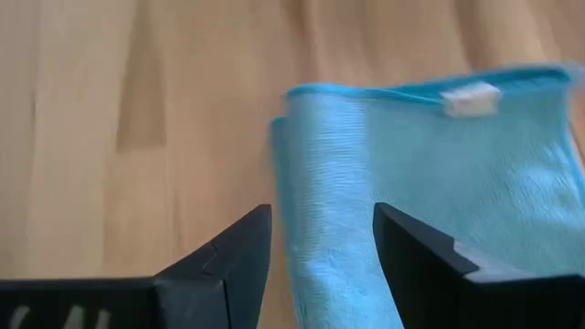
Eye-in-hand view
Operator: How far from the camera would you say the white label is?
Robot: 16.9 cm
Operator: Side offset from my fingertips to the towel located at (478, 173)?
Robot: right by 8.9 cm
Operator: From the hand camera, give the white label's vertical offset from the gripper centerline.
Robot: up by 3.2 cm
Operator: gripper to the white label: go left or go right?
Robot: right
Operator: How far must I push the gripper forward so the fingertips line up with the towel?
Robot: 5.3 cm
